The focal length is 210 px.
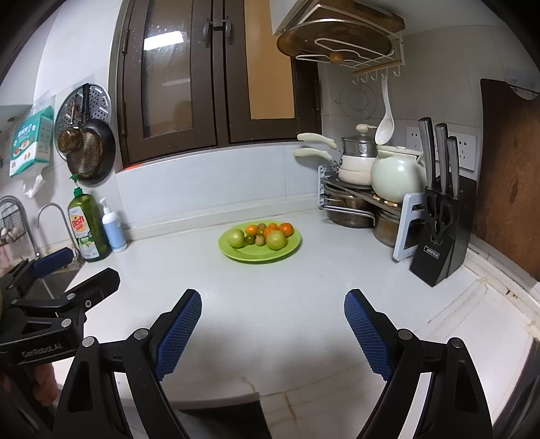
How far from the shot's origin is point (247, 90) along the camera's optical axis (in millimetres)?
611

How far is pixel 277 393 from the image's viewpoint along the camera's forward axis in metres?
0.21

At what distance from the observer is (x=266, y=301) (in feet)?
1.23

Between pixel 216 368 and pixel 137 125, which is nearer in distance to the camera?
pixel 216 368

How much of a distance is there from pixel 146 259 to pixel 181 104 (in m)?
0.54

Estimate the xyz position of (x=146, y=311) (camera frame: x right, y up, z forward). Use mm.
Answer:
(-255, -160, 341)

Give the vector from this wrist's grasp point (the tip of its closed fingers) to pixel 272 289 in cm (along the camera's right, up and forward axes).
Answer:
(-0.4, -7.9, 27.3)

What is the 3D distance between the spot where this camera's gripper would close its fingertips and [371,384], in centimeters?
22.5

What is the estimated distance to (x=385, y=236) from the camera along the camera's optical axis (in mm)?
513

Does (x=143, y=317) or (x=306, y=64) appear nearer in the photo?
(x=143, y=317)

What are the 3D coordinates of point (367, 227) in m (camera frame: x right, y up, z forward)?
(0.302, 0.014, 0.622)

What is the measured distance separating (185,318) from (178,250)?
52.4 centimetres

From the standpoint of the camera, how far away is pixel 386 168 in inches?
16.28

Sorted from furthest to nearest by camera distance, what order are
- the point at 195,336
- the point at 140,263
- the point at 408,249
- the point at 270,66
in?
the point at 270,66 > the point at 140,263 > the point at 408,249 > the point at 195,336

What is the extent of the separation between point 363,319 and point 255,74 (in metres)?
0.81

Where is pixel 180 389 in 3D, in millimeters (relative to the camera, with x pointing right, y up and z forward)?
(-129, -219, 206)

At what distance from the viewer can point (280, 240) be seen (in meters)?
0.51

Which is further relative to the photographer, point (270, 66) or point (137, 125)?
point (270, 66)

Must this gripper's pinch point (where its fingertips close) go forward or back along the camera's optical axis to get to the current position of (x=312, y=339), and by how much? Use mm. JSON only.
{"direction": "forward", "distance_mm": 159}

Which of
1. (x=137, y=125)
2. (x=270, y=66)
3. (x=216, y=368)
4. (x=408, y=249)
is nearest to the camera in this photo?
(x=216, y=368)

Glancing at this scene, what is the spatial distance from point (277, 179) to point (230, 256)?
35.3 cm

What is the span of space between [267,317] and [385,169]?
1.331ft

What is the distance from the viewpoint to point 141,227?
0.63m

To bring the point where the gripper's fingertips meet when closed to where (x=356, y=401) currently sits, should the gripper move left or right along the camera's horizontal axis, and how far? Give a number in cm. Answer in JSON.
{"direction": "right", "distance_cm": 10.4}

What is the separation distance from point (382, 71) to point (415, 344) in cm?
69.2

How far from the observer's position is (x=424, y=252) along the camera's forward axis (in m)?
0.37

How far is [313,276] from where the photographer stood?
0.43 meters
